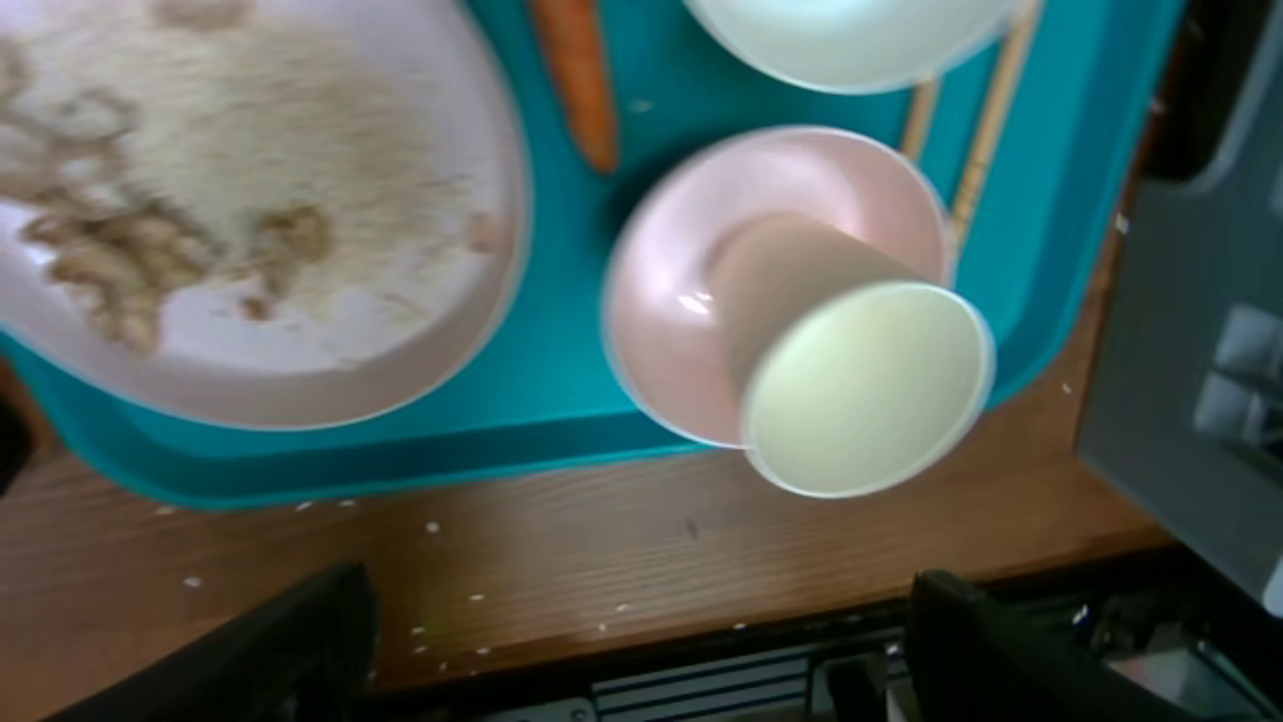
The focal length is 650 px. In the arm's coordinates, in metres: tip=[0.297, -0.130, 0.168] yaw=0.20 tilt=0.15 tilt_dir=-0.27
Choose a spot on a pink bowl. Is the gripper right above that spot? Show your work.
Pink bowl: at (672, 301)
Going straight down, the gripper lands at: (581, 222)
Gap right in the image ≈ 0.033 m
Gap up in the image ≈ -0.029 m
Image right, in the arm's axes = (cos(yaw), sin(yaw)) = (cos(0.20), sin(0.20)) = (0.980, 0.199)
Image up, in the arm's axes = (-sin(yaw), cos(yaw)) = (-0.199, 0.980)
Move = gap right × image right + gap up × image up = 0.033 × (0.980, 0.199) + (-0.029) × (-0.199, 0.980) = (0.038, -0.022) m
New position = tip + move = (0.297, -0.130) + (0.038, -0.022) = (0.335, -0.152) m
Distance to move = √(0.038² + (-0.022)²) = 0.044 m
Lined up (within 0.02 m)? 0.044 ≥ 0.02, so no
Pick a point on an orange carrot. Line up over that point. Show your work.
Orange carrot: at (578, 81)
Going straight down, the gripper lands at: (581, 222)
Gap right in the image ≈ -0.001 m
Gap up in the image ≈ 0.051 m
Image right, in the arm's axes = (cos(yaw), sin(yaw)) = (cos(0.20), sin(0.20)) = (0.980, 0.199)
Image up, in the arm's axes = (-sin(yaw), cos(yaw)) = (-0.199, 0.980)
Move = gap right × image right + gap up × image up = -0.001 × (0.980, 0.199) + 0.051 × (-0.199, 0.980) = (-0.011, 0.050) m
New position = tip + move = (0.297, -0.130) + (-0.011, 0.050) = (0.286, -0.080) m
Distance to move = √((-0.011)² + 0.050²) = 0.051 m
Already lined up (within 0.02 m)? 0.051 ≥ 0.02, so no
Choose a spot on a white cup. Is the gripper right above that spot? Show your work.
White cup: at (865, 386)
Going straight down, the gripper lands at: (581, 222)
Gap right in the image ≈ 0.078 m
Gap up in the image ≈ -0.024 m
Image right, in the arm's axes = (cos(yaw), sin(yaw)) = (cos(0.20), sin(0.20)) = (0.980, 0.199)
Image up, in the arm's axes = (-sin(yaw), cos(yaw)) = (-0.199, 0.980)
Move = gap right × image right + gap up × image up = 0.078 × (0.980, 0.199) + (-0.024) × (-0.199, 0.980) = (0.081, -0.008) m
New position = tip + move = (0.297, -0.130) + (0.081, -0.008) = (0.378, -0.138) m
Distance to move = √(0.081² + (-0.008)²) = 0.081 m
Lined up (within 0.02 m)? 0.081 ≥ 0.02, so no
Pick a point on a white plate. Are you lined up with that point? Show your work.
White plate: at (317, 378)
Going straight down, the gripper lands at: (581, 222)
Gap right in the image ≈ -0.107 m
Gap up in the image ≈ -0.059 m
Image right, in the arm's axes = (cos(yaw), sin(yaw)) = (cos(0.20), sin(0.20)) = (0.980, 0.199)
Image up, in the arm's axes = (-sin(yaw), cos(yaw)) = (-0.199, 0.980)
Move = gap right × image right + gap up × image up = -0.107 × (0.980, 0.199) + (-0.059) × (-0.199, 0.980) = (-0.093, -0.079) m
New position = tip + move = (0.297, -0.130) + (-0.093, -0.079) = (0.204, -0.209) m
Distance to move = √((-0.093)² + (-0.079)²) = 0.122 m
Lined up (within 0.02 m)? 0.122 ≥ 0.02, so no
